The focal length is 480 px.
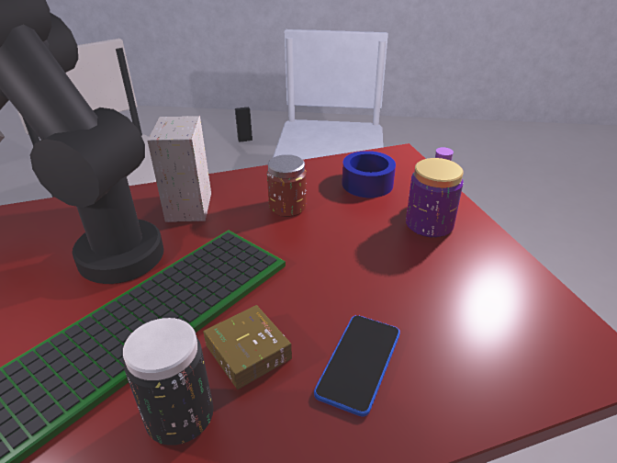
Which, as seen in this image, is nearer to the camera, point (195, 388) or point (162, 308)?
point (195, 388)

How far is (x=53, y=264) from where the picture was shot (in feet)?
2.529

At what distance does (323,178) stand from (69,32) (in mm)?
504

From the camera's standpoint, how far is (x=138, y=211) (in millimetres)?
889

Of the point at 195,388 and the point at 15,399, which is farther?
the point at 15,399

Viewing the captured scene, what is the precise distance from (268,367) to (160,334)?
0.522ft

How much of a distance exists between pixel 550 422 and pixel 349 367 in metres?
0.235

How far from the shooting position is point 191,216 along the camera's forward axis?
2.810 feet

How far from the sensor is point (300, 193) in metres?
0.850

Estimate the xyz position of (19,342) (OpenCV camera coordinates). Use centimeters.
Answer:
(-37.7, 14.5, 64.3)

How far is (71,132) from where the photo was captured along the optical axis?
62.2 centimetres

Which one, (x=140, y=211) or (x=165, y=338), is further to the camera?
(x=140, y=211)

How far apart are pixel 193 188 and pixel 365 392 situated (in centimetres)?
45.2

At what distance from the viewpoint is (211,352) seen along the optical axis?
0.620 meters

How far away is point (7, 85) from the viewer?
597 mm

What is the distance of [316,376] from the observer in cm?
59.3

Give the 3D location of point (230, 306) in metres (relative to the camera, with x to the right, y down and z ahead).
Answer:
(-0.110, 0.106, 0.688)
